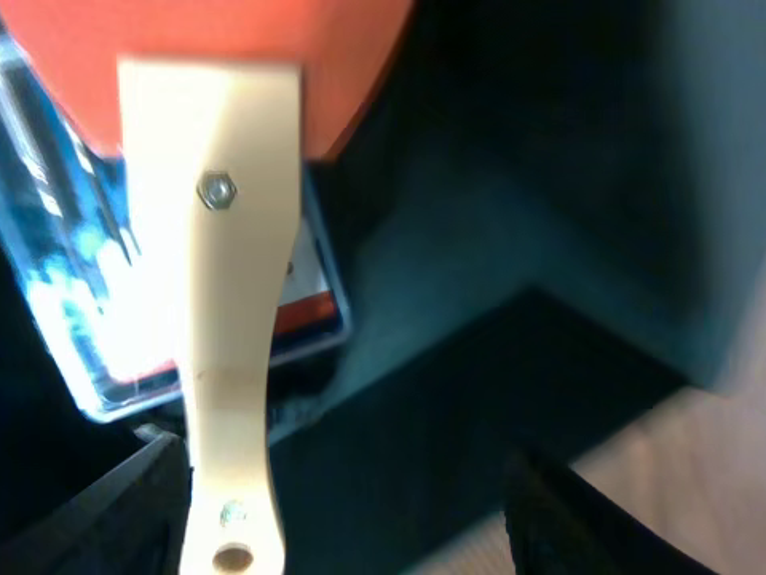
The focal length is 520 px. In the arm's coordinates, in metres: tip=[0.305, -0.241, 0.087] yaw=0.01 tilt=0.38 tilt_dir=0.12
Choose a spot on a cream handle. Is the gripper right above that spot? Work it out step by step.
Cream handle: pixel (209, 114)
Where the gripper would land: (270, 328)
Gap right in the picture ~ -0.014 m
Gap up in the picture ~ 0.060 m
Picture right, in the arm's axes = (cos(yaw), sin(yaw)) = (cos(0.01), sin(0.01)) = (1.000, 0.010)
Picture up, in the arm's axes = (-sin(yaw), cos(yaw)) = (-0.010, 1.000)
Move = gap right * picture right + gap up * picture up = -0.014 * (1.000, 0.010) + 0.060 * (-0.010, 1.000) = (-0.015, 0.060) m
Goal = tip + move = (0.305, -0.241) + (-0.015, 0.060) = (0.290, -0.181) m
Length of the move = sqrt((-0.015)**2 + 0.060**2) = 0.062 m
Lined up (within 0.02 m)? 0.062 >= 0.02, so no
